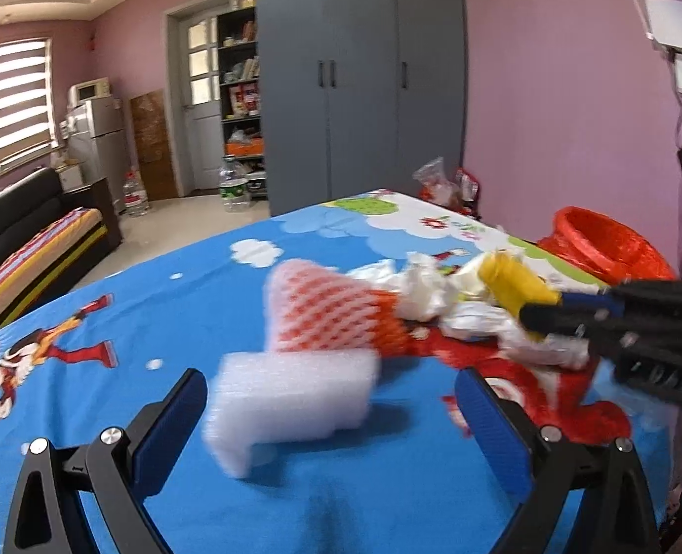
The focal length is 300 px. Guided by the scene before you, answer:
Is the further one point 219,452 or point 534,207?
point 534,207

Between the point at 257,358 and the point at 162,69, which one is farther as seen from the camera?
the point at 162,69

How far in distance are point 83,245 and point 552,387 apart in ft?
7.38

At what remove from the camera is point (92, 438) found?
0.477 ft

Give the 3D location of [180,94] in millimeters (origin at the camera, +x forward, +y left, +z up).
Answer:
(2391, 1631, 1903)

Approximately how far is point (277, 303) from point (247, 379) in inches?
2.03

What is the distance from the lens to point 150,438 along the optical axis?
6.4 centimetres

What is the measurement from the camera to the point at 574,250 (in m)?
0.35

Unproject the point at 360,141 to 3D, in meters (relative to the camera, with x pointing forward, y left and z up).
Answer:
(1.650, -0.119, 0.787)

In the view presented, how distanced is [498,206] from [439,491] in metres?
1.34

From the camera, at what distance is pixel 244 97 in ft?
6.85

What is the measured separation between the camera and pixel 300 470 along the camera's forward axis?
151 millimetres

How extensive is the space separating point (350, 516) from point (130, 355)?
22.9cm

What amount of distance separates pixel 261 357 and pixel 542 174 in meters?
1.05

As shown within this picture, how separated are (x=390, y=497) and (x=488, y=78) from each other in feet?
5.32

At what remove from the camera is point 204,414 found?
0.18 meters

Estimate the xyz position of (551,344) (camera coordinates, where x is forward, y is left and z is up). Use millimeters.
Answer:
(191, -165, -51)

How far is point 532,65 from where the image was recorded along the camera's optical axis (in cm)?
71.8

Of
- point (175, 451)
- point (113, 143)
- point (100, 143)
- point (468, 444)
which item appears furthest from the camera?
point (113, 143)

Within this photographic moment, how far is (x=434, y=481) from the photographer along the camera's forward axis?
142 mm

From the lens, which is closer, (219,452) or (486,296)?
(219,452)

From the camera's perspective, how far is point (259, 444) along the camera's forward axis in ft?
0.54

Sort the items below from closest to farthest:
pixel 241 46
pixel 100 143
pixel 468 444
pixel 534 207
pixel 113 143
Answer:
pixel 468 444
pixel 534 207
pixel 241 46
pixel 100 143
pixel 113 143
